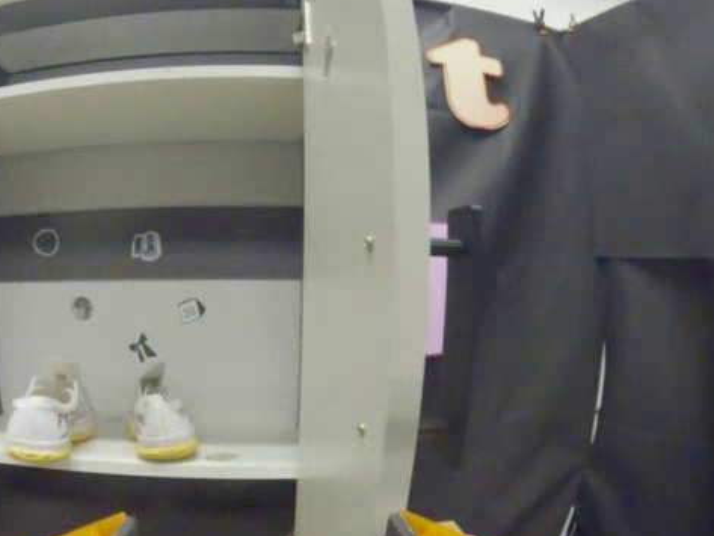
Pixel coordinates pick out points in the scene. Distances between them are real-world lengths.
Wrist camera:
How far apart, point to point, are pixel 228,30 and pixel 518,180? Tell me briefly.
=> Around 73.3 centimeters, point to point.
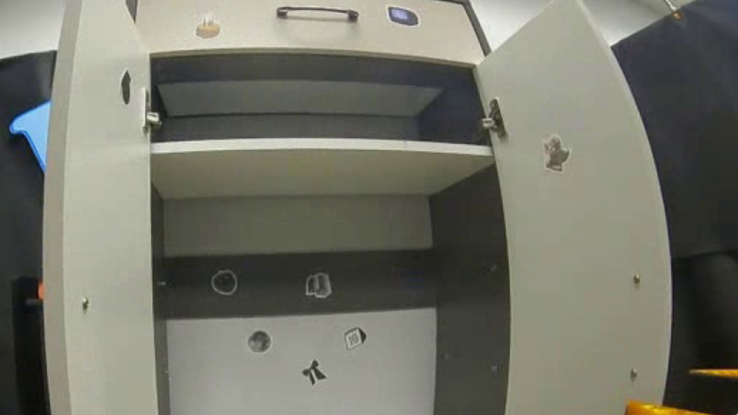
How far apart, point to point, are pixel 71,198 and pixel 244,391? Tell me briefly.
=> Around 55.6 centimeters, point to point.
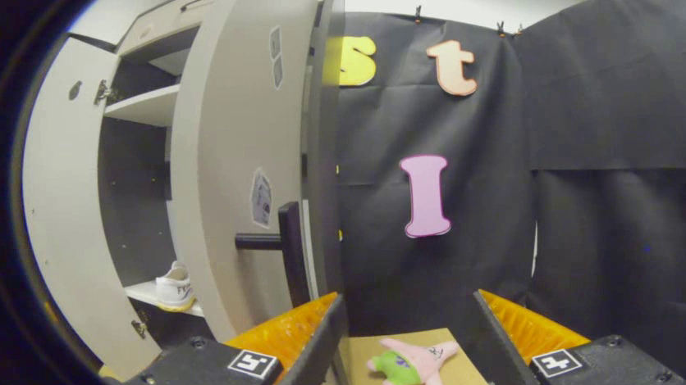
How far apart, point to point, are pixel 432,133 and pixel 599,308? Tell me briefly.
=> Around 92.7 centimeters, point to point.
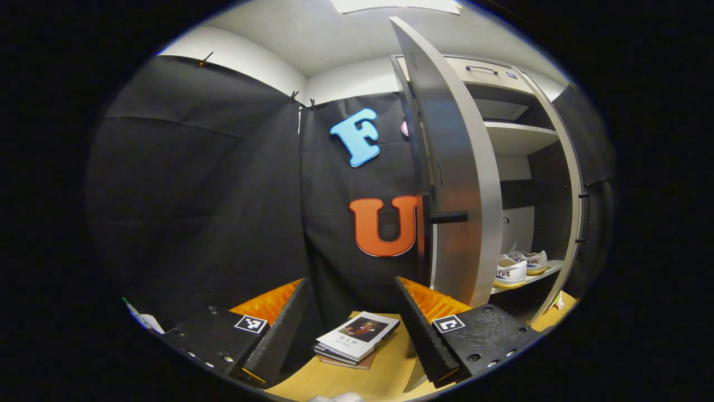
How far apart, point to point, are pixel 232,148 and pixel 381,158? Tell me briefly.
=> Around 67.5 centimeters, point to point.
